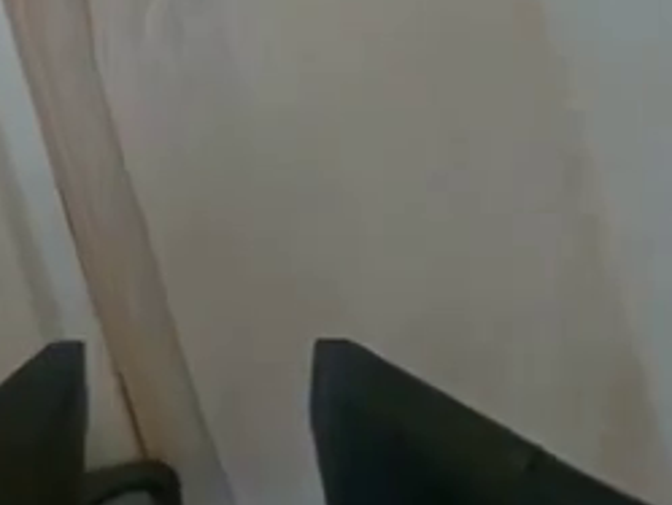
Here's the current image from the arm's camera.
- At what distance from the camera does point (533,184) appear? Tell me briefly.
- Approximately 164 millimeters.
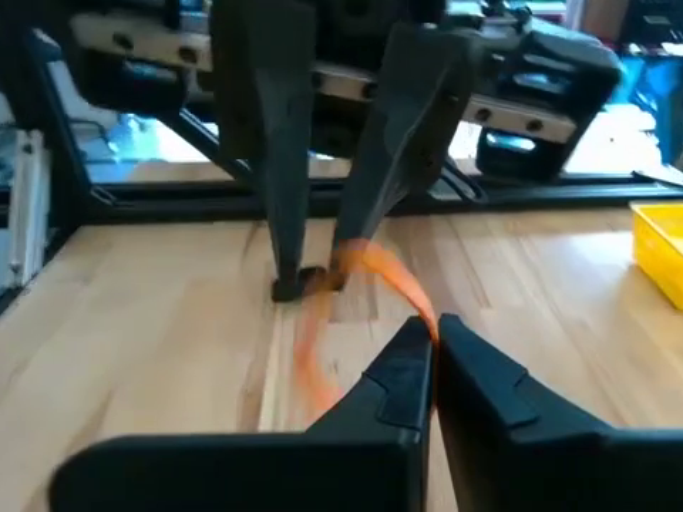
- At what distance from the camera does point (436,205) appear? Tell me briefly.
- Approximately 540 millimeters.
